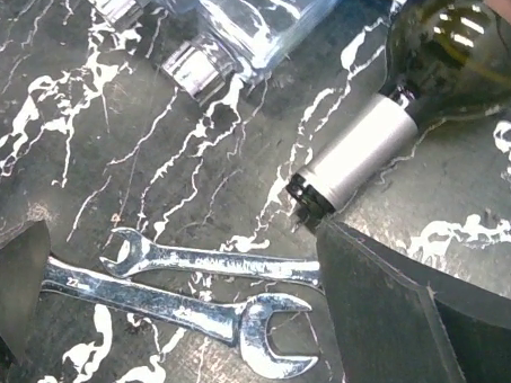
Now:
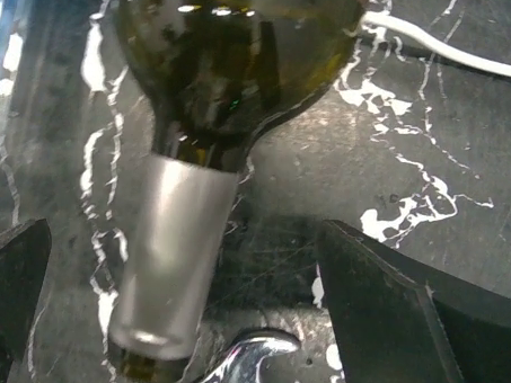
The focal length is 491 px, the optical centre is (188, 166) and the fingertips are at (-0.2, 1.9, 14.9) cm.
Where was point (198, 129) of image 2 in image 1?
[418, 88]
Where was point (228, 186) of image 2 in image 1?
[411, 132]
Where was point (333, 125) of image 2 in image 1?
[480, 155]
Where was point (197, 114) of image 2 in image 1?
[420, 82]
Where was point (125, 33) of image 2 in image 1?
[398, 29]
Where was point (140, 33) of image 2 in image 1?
[405, 33]
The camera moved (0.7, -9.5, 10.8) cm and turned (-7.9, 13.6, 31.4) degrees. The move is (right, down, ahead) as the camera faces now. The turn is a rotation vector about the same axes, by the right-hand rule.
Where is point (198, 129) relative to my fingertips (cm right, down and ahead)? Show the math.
Same point in image 1: (418, 88)
Lens distortion: small
Without the rotation = (418, 88) rotated by (7.9, -13.6, -31.4) degrees = (212, -50)
Disparity in y = -50 - 129 = -179 px
Pixels from centre = -50 - 166 = -216 px
Depth = (focal length * move down - pixels from centre * move ahead) / disparity = (491 * (-9.5) - (-216) * 10.8) / (-179) = (-4664.5 - (-2332.8)) / (-179) = -2331.7 / (-179) = 13.0 cm
Right of the camera = (x - centre x) * depth / focal length = (198 - 188) * 13.0 / 491 = 0.3 cm
Down from the camera = (y - centre y) * depth / focal length = (129 - 166) * 13.0 / 491 = -1.0 cm
Offset = (right, down, depth) - fingertips = (0.3, -1.0, 13.0) - (-0.2, 1.9, 14.9) = (0.5, -2.9, -1.9) cm
Would closing now pinch that exact spot? no
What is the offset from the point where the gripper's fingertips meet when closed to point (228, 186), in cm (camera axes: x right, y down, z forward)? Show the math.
Same point in image 1: (411, 132)
Lens distortion: small
Without the rotation = (411, 132) rotated by (7.9, -13.6, -31.4) degrees = (227, -8)
Disparity in y = -8 - 186 = -194 px
Pixels from centre = -8 - 166 = -174 px
Depth = (focal length * move down - pixels from centre * move ahead) / disparity = (491 * (-9.5) - (-174) * 10.8) / (-194) = (-4664.5 - (-1879.2)) / (-194) = -2785.3 / (-194) = 14.4 cm
Right of the camera = (x - centre x) * depth / focal length = (228 - 188) * 14.4 / 491 = 1.2 cm
Down from the camera = (y - centre y) * depth / focal length = (186 - 166) * 14.4 / 491 = 0.6 cm
Offset = (right, down, depth) - fingertips = (1.2, 0.6, 14.4) - (-0.2, 1.9, 14.9) = (1.4, -1.3, -0.5) cm
Would closing now pinch that exact spot? maybe
